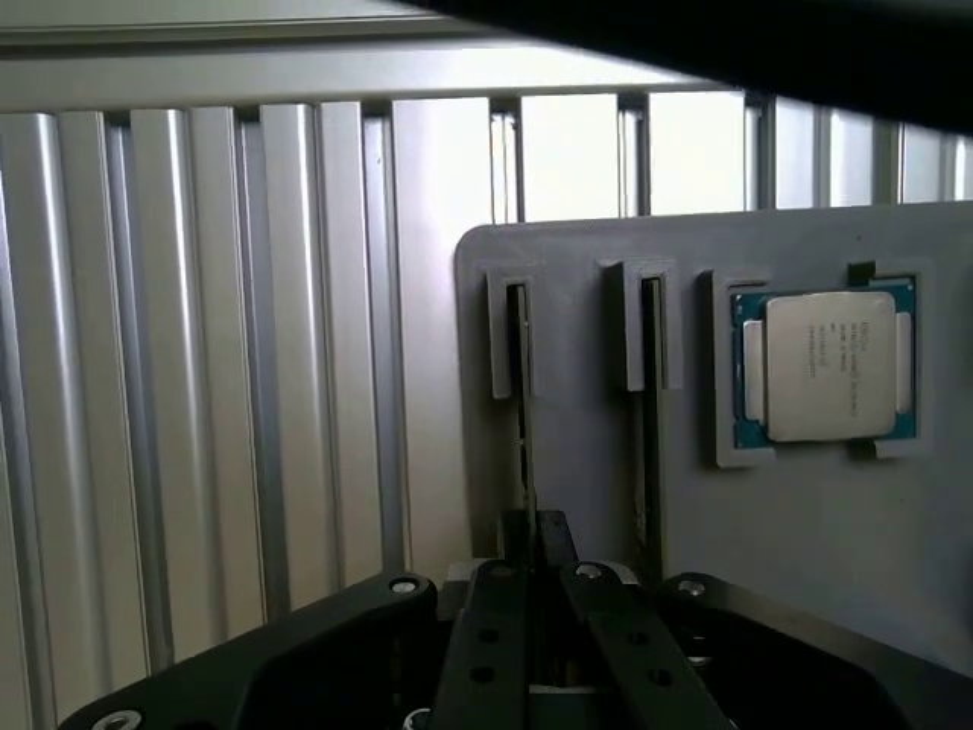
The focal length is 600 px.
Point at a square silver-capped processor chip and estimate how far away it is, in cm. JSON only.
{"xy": [829, 341], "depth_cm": 16.9}
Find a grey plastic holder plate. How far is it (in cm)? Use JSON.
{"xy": [856, 539], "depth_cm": 18.8}
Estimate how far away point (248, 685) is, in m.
0.077
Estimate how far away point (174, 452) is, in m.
0.189
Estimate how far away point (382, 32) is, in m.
0.183
